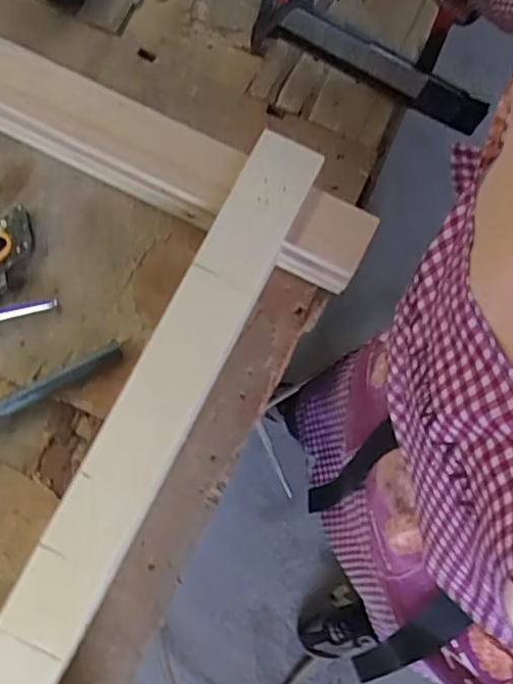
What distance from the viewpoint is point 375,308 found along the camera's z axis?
1516 millimetres

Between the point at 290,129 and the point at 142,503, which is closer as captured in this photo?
the point at 142,503

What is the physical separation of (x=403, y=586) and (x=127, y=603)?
0.294 metres

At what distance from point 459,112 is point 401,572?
1.808ft

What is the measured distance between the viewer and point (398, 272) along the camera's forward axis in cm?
151.3

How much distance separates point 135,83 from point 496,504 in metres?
0.703

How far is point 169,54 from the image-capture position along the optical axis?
0.839 m

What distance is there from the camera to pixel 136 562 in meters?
0.660

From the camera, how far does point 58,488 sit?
681mm

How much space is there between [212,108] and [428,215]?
81.3 centimetres

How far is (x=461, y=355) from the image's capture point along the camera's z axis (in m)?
0.326

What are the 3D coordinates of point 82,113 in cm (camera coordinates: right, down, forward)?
(-19.1, -24.8, 70.0)

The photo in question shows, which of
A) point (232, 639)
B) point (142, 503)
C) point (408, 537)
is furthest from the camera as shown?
point (232, 639)

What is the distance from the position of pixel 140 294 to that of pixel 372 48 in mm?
421

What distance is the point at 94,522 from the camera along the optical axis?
594mm

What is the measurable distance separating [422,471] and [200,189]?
1.410ft

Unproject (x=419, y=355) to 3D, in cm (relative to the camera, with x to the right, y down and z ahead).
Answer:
(9.3, 0.9, 37.1)

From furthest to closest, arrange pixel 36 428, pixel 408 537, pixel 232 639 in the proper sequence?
1. pixel 232 639
2. pixel 36 428
3. pixel 408 537

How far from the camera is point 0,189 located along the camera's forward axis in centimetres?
76.4

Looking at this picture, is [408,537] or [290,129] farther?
[290,129]

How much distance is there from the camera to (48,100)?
69.4 centimetres

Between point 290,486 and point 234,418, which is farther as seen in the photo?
point 290,486

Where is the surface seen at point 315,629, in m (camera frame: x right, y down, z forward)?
(0.115, 0.568, 1.226)
